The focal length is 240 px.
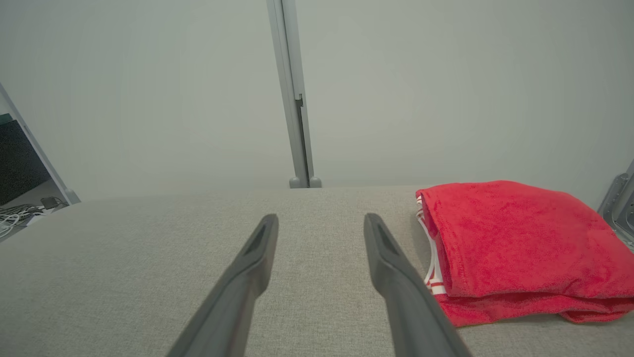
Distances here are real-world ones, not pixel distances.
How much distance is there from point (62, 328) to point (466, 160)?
3.020 ft

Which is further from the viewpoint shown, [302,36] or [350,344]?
[302,36]

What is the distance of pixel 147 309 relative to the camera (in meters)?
0.273

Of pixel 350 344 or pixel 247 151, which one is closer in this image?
pixel 350 344

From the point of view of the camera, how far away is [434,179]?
2.469 ft

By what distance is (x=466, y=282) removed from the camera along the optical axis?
224mm

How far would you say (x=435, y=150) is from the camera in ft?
2.397

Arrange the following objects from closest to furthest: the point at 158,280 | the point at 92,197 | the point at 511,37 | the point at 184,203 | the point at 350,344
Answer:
1. the point at 350,344
2. the point at 158,280
3. the point at 184,203
4. the point at 511,37
5. the point at 92,197

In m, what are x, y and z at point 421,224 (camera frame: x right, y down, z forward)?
(0.157, 0.041, 0.361)

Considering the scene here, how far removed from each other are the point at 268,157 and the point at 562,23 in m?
0.845

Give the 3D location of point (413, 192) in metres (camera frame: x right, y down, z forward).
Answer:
(0.184, -0.008, 0.454)

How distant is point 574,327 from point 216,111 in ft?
2.865

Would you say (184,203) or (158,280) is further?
(184,203)

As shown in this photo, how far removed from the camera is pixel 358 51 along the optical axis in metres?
0.629

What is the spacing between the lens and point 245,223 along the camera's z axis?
0.402 meters

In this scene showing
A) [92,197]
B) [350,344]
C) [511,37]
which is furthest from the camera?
[92,197]

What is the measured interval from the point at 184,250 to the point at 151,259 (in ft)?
0.150

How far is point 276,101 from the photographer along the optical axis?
0.729 m

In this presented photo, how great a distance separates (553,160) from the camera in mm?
696

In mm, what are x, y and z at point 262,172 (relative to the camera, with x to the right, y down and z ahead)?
(-186, -85, 854)

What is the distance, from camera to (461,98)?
0.650 metres

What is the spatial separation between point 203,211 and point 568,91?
0.933 metres

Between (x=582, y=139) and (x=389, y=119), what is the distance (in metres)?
0.551
